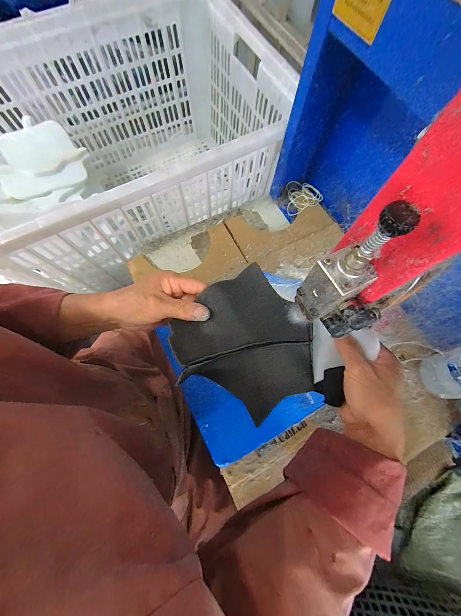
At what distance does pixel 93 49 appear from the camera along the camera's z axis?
0.613 m

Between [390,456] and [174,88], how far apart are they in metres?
1.059

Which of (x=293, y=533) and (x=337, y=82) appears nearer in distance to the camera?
(x=293, y=533)

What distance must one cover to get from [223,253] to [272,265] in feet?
0.376

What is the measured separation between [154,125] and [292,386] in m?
1.001

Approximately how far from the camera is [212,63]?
0.696 metres

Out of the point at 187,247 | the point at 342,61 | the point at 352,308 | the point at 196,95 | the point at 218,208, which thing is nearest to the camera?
the point at 352,308

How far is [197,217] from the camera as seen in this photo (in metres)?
0.618

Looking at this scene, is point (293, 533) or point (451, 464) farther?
point (451, 464)

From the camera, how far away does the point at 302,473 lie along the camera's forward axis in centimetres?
25.9

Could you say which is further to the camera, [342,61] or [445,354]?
[445,354]

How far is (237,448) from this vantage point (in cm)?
41.8

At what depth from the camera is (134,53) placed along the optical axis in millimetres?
667

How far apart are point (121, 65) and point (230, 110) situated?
1.071 feet

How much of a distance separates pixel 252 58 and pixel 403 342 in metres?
0.771

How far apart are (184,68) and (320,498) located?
1.063m

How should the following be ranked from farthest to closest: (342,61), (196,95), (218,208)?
(196,95) → (218,208) → (342,61)

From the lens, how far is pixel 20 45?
56.8 cm

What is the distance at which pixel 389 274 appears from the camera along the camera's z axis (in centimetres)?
17.6

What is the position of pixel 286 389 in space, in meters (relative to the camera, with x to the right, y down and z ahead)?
(0.065, 0.096, 0.281)

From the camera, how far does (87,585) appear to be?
0.140 meters

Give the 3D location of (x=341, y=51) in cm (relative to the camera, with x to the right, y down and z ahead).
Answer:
(15.5, -35.8, 33.6)

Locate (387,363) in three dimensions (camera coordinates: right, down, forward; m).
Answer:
(0.172, 0.061, 0.263)
